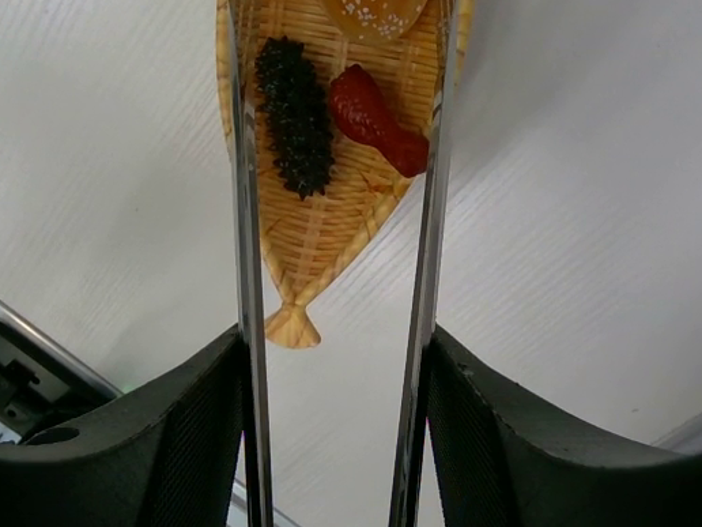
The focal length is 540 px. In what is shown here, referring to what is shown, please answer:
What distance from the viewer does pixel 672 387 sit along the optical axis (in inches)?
11.76

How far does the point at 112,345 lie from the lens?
1.130ft

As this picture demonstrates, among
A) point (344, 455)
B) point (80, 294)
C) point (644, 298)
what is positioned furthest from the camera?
point (344, 455)

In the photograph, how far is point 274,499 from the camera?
379 mm

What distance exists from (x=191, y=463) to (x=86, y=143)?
0.25 metres

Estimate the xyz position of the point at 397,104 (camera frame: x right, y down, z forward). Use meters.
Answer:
(0.022, -0.074, 0.247)

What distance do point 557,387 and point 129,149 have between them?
276 mm

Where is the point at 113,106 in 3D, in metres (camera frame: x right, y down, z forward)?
(-0.126, -0.083, 0.280)

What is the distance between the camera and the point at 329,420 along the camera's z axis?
1.126 ft

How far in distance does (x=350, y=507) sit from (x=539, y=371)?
0.17 metres

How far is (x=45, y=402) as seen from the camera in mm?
363

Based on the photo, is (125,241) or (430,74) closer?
(430,74)

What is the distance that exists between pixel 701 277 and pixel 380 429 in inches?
7.91

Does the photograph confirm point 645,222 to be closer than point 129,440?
No

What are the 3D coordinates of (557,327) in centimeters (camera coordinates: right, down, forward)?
(11.4, 3.5, 29.4)

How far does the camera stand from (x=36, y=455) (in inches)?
2.47

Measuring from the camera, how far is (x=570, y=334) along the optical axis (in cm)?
29.5

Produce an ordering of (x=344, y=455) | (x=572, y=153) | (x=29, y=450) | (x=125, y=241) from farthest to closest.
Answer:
(x=344, y=455)
(x=125, y=241)
(x=572, y=153)
(x=29, y=450)

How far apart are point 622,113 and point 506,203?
0.216 ft

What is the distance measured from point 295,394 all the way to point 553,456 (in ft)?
0.94

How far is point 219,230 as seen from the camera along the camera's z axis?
0.30 m

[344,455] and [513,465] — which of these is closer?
[513,465]

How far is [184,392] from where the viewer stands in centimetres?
9.5
